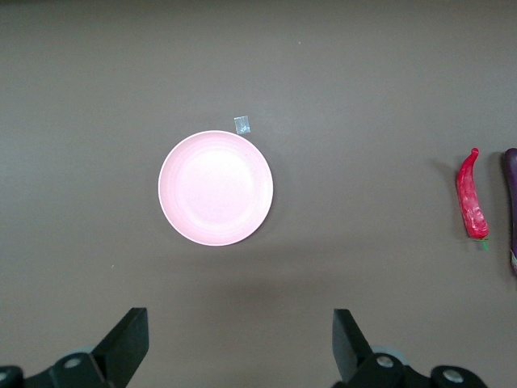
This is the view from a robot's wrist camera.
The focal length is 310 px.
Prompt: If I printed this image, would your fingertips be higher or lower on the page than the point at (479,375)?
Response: higher

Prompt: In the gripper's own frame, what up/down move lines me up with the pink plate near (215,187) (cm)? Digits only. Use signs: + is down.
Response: -4.5

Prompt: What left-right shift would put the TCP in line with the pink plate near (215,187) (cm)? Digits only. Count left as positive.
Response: 7.1

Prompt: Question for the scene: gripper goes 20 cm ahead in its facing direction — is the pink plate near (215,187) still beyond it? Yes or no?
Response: yes

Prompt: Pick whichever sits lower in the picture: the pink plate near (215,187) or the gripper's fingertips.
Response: the gripper's fingertips

